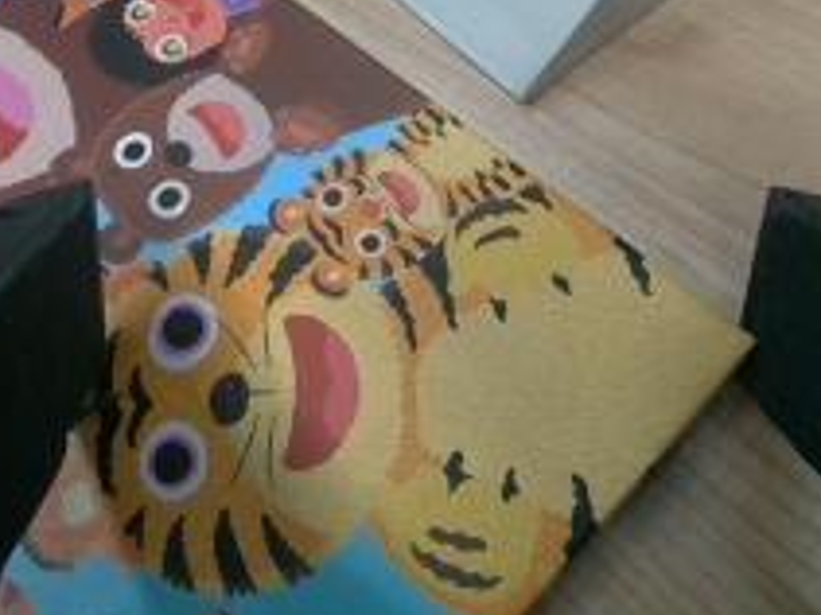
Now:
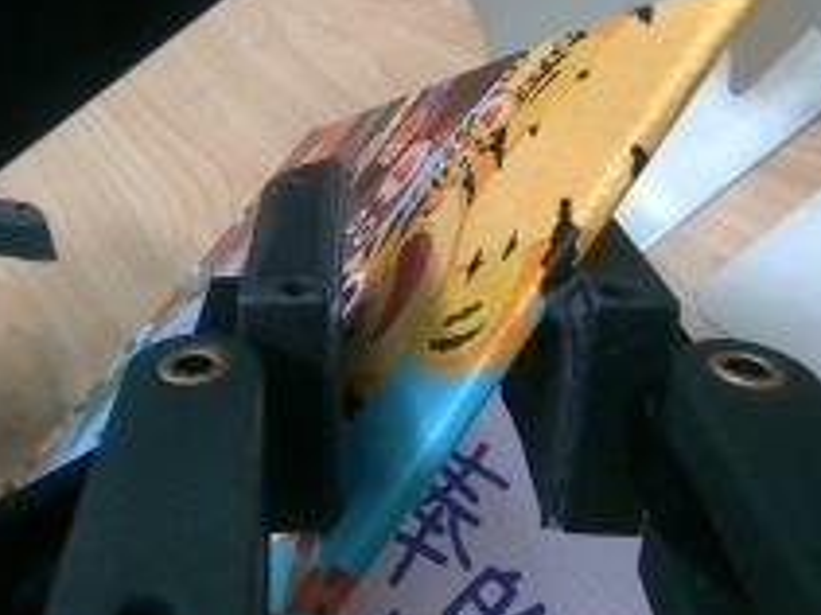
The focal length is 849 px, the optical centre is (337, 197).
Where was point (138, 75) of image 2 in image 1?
out of view
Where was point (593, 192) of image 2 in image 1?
moved
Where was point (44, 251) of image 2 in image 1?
out of view
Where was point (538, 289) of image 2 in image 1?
moved
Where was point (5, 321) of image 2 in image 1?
out of view
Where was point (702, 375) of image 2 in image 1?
on the gripper
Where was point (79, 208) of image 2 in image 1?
out of view
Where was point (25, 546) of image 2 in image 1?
on the gripper
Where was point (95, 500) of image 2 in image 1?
on the gripper
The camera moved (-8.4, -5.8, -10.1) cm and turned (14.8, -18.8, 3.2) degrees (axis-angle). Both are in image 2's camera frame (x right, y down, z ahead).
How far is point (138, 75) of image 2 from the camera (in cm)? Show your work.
Match in image 1: out of view, so can't triangulate
Estimated depth ≈ 55.4 cm
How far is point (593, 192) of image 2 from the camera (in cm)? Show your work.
Match in image 1: it moved, so can't triangulate
Estimated depth ≈ 8.2 cm
